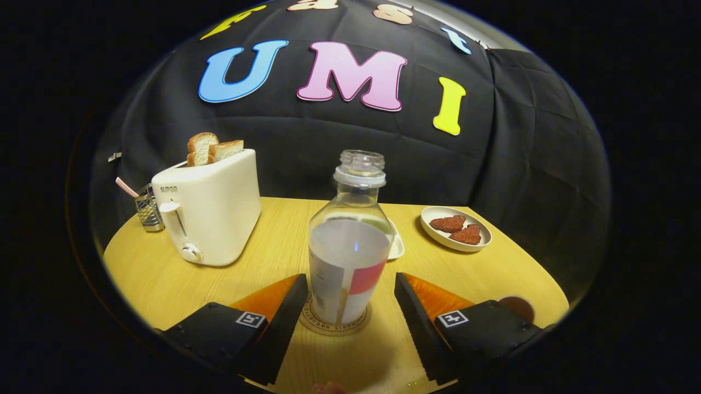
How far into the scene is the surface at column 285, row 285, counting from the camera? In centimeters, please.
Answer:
11.6cm from the camera.
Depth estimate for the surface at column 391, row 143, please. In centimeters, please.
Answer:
56.2cm.
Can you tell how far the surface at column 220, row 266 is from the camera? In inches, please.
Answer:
8.1in, roughly.
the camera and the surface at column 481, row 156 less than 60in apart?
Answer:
Yes.
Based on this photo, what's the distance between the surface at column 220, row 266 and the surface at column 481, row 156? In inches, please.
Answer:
I get 41.9in.
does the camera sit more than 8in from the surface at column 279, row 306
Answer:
No.
